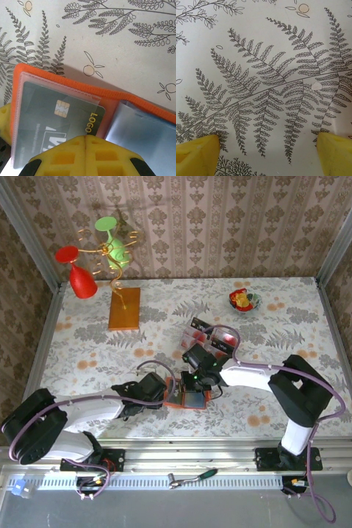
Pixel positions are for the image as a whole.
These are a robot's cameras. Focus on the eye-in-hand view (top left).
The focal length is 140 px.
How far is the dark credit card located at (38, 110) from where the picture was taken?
9.6 centimetres
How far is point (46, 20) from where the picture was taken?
10.9 centimetres
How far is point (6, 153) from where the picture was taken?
12.1 centimetres
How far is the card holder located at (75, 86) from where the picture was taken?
9.2 centimetres
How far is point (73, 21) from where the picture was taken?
9.9 centimetres
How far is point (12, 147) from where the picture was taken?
11.4 centimetres
